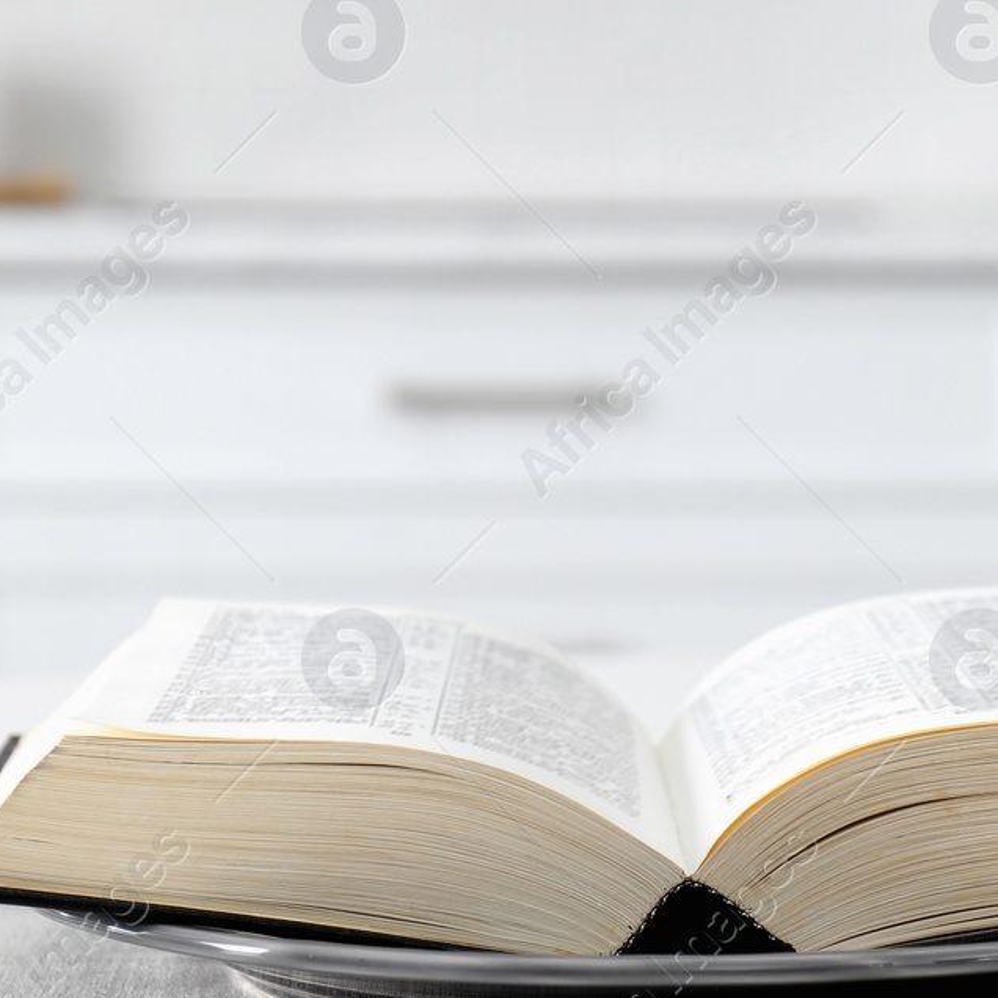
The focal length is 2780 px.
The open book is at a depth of 22 inches.
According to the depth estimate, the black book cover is 23 inches from the camera.
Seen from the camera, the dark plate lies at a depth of 20 inches.
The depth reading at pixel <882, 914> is 21 inches.
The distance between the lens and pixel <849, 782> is 22 inches.
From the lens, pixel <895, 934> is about 21 inches away.
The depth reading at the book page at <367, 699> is 23 inches.
